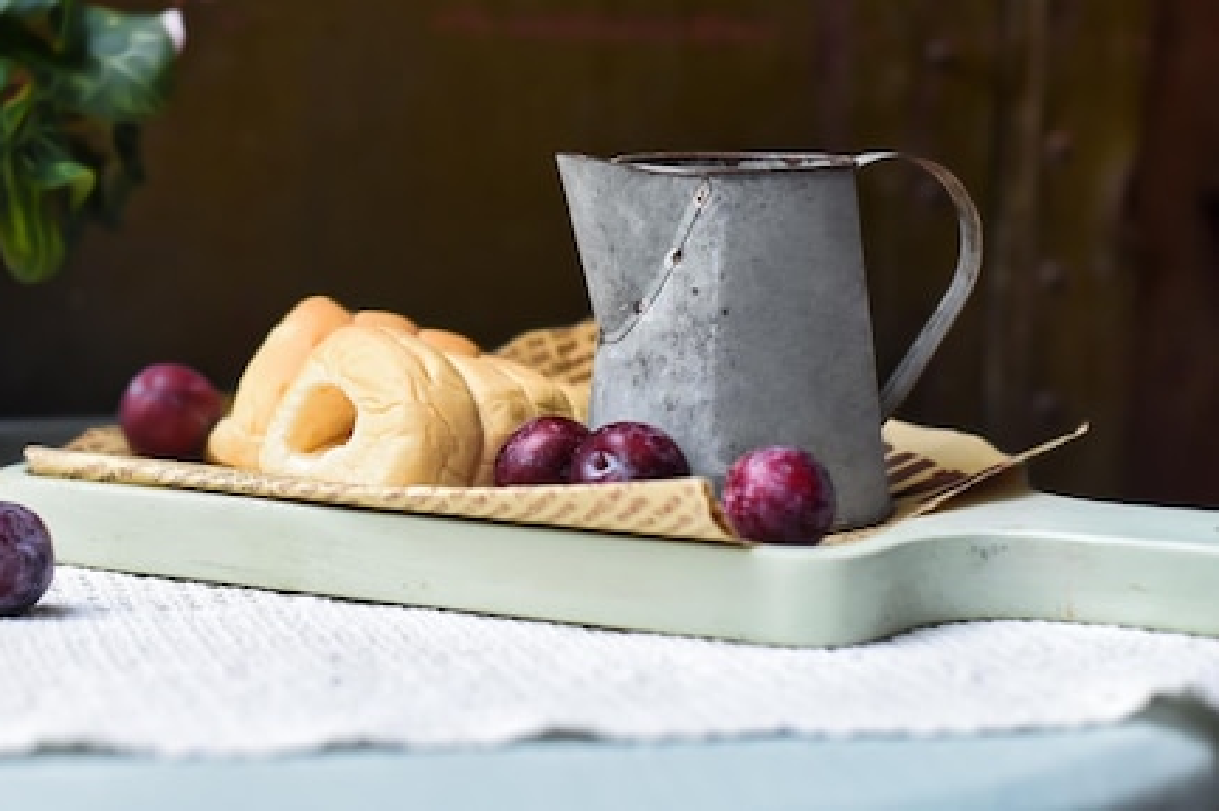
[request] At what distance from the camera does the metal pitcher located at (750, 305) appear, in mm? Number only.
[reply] 1053
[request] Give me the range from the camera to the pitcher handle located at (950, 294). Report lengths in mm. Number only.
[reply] 1081
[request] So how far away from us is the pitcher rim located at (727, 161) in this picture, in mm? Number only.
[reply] 1107
